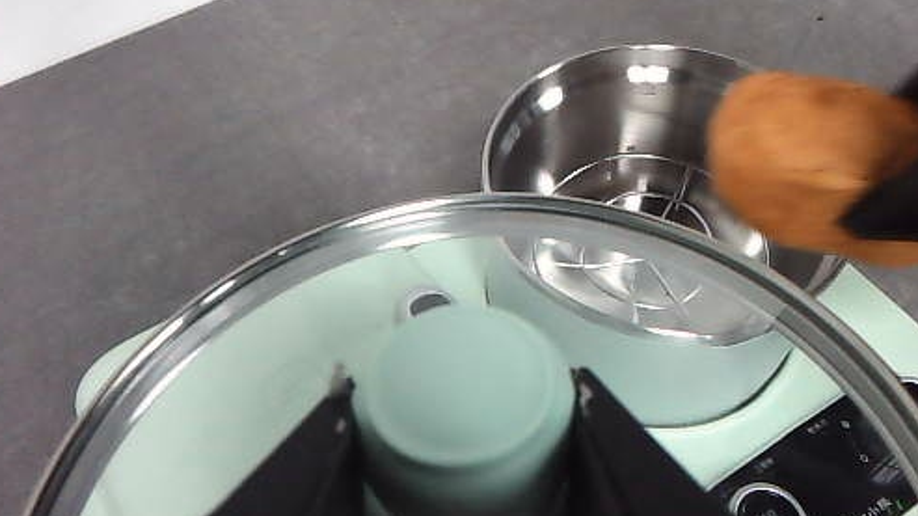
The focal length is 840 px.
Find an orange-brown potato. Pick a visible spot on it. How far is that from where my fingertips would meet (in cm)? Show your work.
Where the fingertips would meet: pixel (464, 370), depth: about 13.3 cm
Orange-brown potato: pixel (799, 144), depth: about 23.1 cm
Forward = object depth - fingertip depth = 23.1 - 13.3 = 9.8 cm
Right of the fingertips: about 9.1 cm
Down from the fingertips: about -4.2 cm
Total distance = sqrt(forward^2 + right^2 + down^2) = sqrt(9.8^2 + 9.1^2 + (-4.2)^2) = 14.0 cm
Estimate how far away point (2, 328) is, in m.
0.485
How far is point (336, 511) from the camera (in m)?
0.093
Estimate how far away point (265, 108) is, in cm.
58.3
